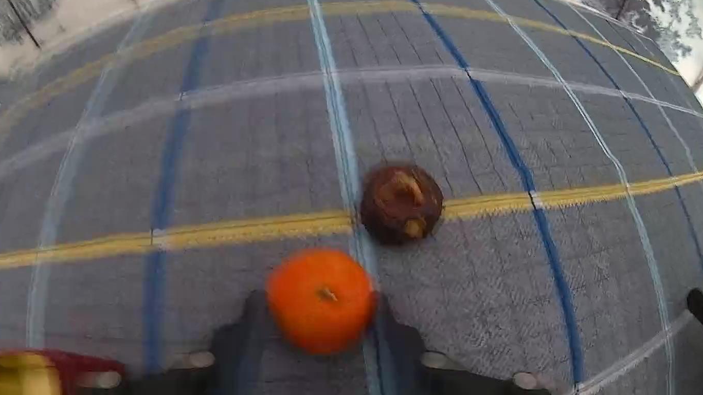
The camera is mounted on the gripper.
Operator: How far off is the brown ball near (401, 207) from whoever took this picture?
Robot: About 0.127 metres.
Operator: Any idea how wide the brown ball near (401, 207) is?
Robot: About 0.036 metres.
